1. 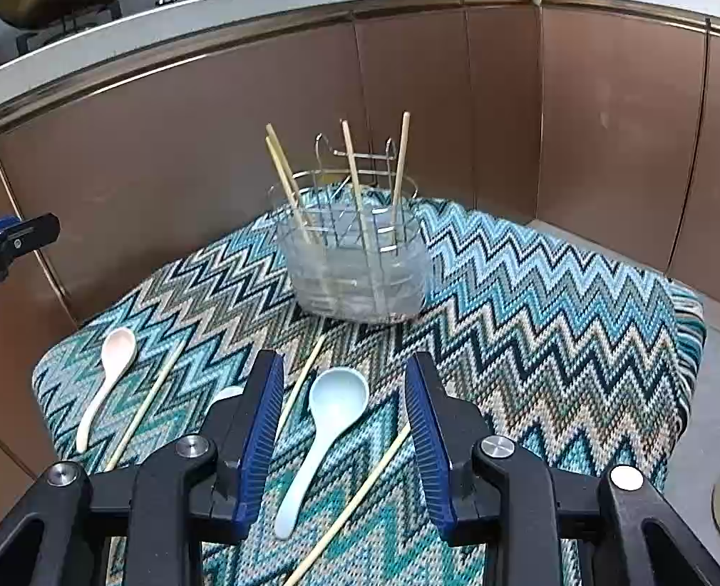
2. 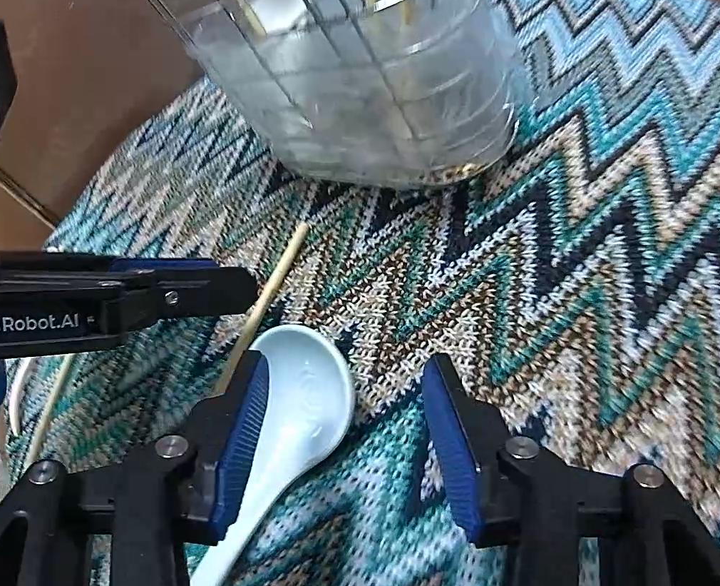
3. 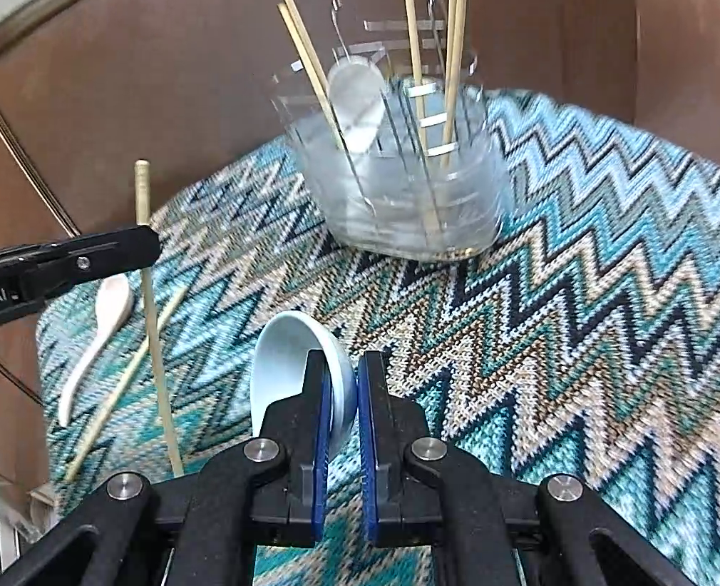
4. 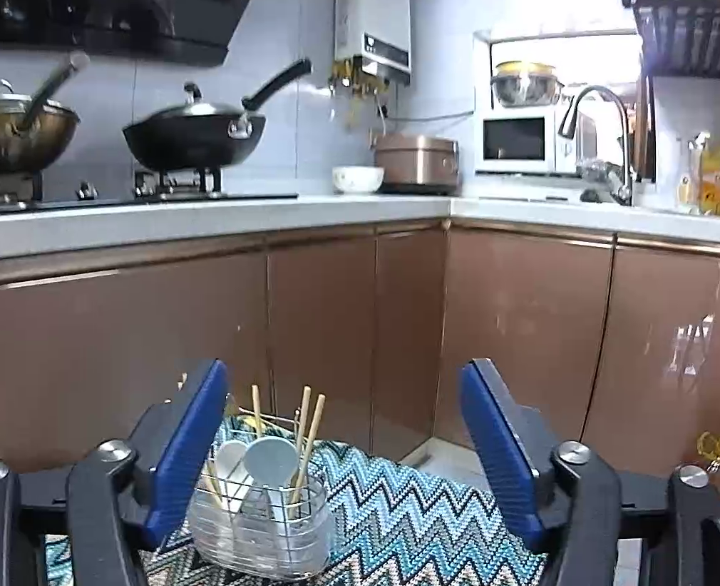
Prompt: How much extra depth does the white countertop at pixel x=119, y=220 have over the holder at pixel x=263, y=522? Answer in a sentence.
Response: The depth of the white countertop at pixel x=119, y=220 minus the depth of the holder at pixel x=263, y=522 comes out to 151 millimeters.

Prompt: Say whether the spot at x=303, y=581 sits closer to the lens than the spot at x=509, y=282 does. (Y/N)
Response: Y.

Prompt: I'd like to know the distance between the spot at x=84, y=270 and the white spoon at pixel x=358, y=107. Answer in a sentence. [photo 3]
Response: Measured point to point, the spot at x=84, y=270 and the white spoon at pixel x=358, y=107 are 215 millimeters apart.

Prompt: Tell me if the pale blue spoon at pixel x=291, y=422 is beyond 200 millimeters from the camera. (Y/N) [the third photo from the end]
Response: N.

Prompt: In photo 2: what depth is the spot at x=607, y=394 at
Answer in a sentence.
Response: Along the camera's viewing axis, the spot at x=607, y=394 is 125 millimeters out.

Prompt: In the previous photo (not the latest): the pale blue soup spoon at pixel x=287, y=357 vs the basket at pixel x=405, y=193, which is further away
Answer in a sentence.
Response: Of the pale blue soup spoon at pixel x=287, y=357 and the basket at pixel x=405, y=193, the one with the larger depth is the basket.

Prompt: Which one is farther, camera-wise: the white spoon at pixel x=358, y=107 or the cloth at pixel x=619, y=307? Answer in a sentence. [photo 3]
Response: Of the white spoon at pixel x=358, y=107 and the cloth at pixel x=619, y=307, the more distant from the viewpoint is the white spoon.

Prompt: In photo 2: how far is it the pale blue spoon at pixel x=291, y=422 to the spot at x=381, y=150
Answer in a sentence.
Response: The pale blue spoon at pixel x=291, y=422 and the spot at x=381, y=150 are 114 millimeters apart.

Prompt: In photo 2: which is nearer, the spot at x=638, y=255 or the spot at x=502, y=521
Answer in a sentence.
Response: Between the spot at x=638, y=255 and the spot at x=502, y=521, the one more in the foreground is the spot at x=502, y=521.

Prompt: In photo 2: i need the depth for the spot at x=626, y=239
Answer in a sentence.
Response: The distance between the lens and the spot at x=626, y=239 is 145 millimeters.

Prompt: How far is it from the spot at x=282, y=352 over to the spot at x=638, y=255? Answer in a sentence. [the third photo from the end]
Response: The actual distance between the spot at x=282, y=352 and the spot at x=638, y=255 is close to 137 millimeters.

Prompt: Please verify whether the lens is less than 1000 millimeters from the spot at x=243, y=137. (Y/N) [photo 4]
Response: Y.

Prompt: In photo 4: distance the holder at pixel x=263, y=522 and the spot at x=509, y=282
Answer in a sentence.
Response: The vector from the holder at pixel x=263, y=522 to the spot at x=509, y=282 has a length of 888 millimeters.

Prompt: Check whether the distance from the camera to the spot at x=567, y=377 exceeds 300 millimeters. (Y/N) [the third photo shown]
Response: N.

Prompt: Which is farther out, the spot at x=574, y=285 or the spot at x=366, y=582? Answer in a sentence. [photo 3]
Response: Of the spot at x=574, y=285 and the spot at x=366, y=582, the more distant from the viewpoint is the spot at x=574, y=285.

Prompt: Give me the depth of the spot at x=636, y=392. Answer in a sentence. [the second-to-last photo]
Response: The distance from the camera to the spot at x=636, y=392 is 202 millimeters.

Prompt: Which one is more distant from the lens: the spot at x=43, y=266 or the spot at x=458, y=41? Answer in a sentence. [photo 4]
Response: Of the spot at x=43, y=266 and the spot at x=458, y=41, the more distant from the viewpoint is the spot at x=458, y=41.

